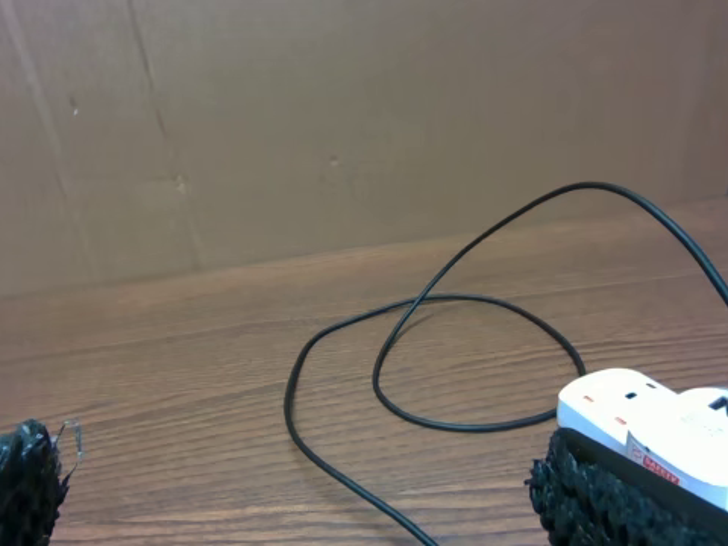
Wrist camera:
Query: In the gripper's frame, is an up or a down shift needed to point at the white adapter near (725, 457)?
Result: Down.
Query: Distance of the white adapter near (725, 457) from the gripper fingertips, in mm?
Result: About 236 mm.
